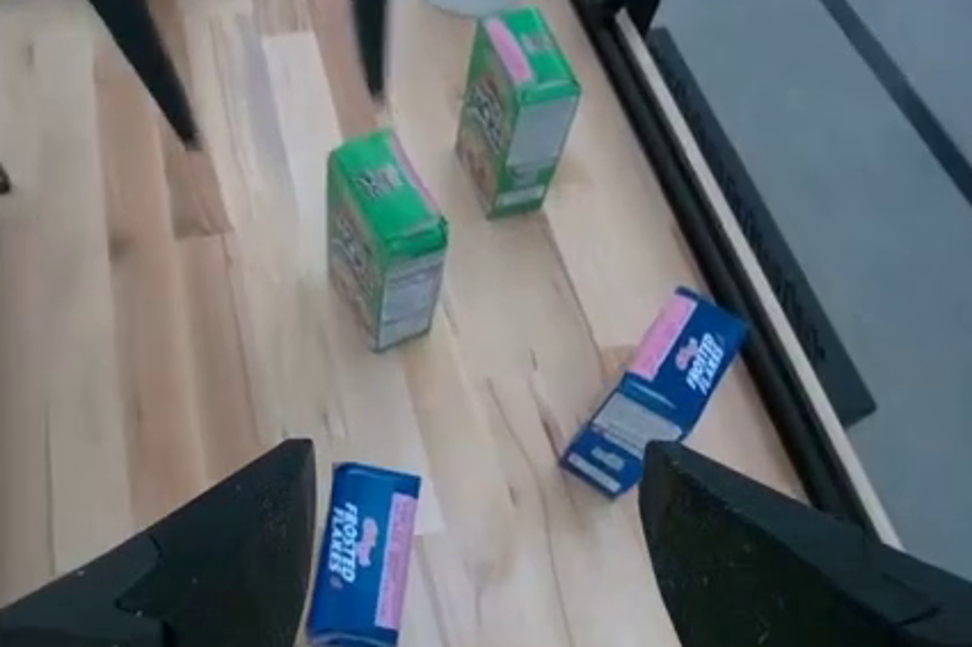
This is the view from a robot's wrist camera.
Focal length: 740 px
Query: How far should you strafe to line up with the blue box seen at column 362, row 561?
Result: Left: 3.2 centimetres
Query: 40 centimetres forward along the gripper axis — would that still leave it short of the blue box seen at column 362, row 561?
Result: No
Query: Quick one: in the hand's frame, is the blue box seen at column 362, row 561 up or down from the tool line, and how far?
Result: Down: 13.2 centimetres
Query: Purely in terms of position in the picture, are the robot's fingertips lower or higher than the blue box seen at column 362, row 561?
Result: Higher
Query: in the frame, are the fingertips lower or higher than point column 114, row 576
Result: Higher
